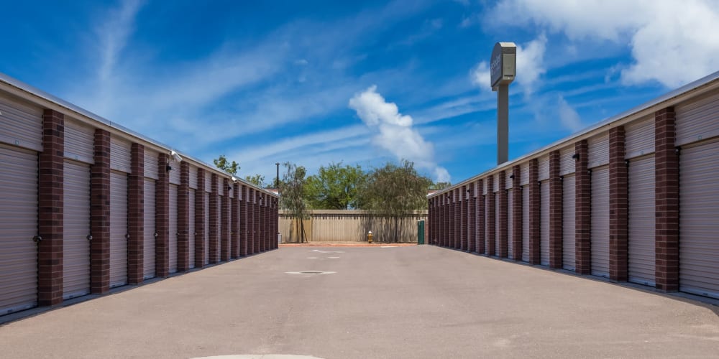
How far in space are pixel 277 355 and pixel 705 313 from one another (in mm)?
6621

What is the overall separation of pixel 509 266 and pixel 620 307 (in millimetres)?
9961

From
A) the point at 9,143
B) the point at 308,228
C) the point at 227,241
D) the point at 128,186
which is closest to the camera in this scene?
the point at 9,143

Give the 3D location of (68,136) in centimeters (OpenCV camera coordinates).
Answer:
(-580, -87, 1133)

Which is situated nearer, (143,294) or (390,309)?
(390,309)

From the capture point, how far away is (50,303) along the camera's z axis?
10203 mm

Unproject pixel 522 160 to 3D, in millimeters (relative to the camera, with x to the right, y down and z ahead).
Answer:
(6285, -735, 21906)

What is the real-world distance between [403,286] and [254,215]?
823 inches

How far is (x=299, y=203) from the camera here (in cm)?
4872

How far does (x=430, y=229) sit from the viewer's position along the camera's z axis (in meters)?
47.3

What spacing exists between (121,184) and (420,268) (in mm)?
9722

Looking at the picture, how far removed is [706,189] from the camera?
36.2 feet

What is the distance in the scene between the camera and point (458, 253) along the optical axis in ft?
93.2

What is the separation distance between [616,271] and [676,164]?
11.1 ft

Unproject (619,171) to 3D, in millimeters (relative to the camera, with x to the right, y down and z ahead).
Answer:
(6490, -188, 14172)

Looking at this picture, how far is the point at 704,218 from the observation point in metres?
11.0

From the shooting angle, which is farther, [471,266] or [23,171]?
[471,266]

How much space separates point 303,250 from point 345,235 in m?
13.6

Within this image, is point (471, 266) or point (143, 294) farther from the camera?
point (471, 266)

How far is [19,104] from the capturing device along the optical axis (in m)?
9.78

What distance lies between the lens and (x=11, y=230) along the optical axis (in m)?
9.53

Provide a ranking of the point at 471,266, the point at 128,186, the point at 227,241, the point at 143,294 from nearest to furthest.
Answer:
1. the point at 143,294
2. the point at 128,186
3. the point at 471,266
4. the point at 227,241

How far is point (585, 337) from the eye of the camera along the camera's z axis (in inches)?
288
